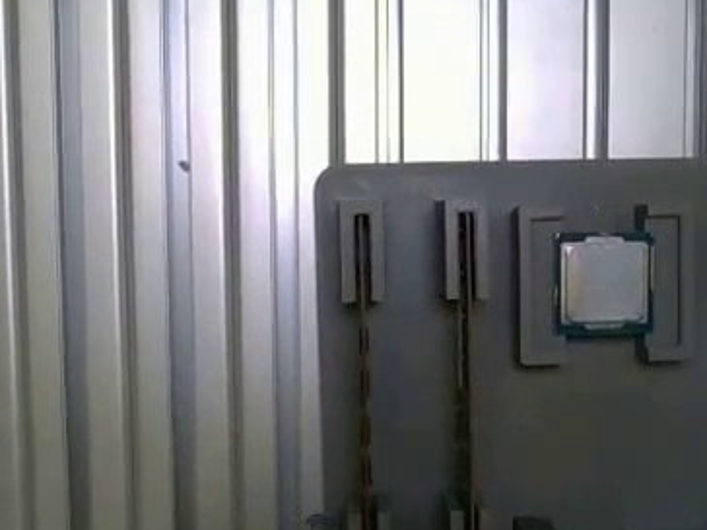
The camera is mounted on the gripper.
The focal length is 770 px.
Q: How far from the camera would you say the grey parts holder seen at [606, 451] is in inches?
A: Approximately 11.3 inches.
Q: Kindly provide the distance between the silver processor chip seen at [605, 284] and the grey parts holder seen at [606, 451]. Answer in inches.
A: 2.6 inches or so.
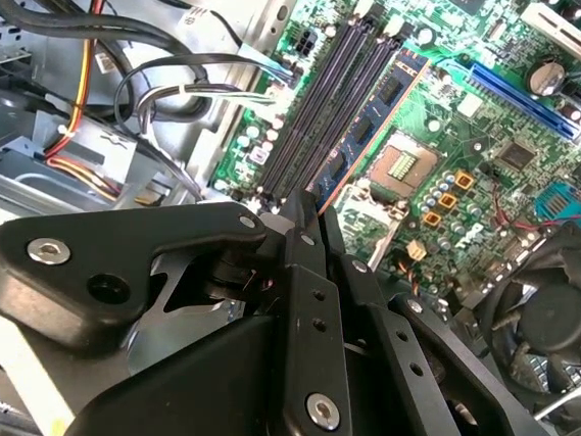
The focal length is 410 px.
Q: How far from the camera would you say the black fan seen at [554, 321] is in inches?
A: Approximately 9.3 inches.
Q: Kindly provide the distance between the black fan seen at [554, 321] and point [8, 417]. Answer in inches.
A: 12.7 inches or so.
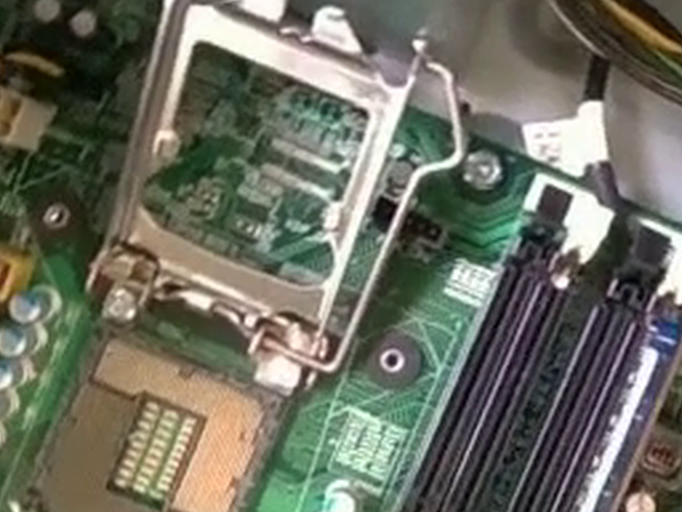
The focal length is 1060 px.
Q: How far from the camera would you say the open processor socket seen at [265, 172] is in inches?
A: Approximately 8.8 inches.
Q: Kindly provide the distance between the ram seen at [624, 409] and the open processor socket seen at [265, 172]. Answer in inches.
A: 3.4 inches or so.
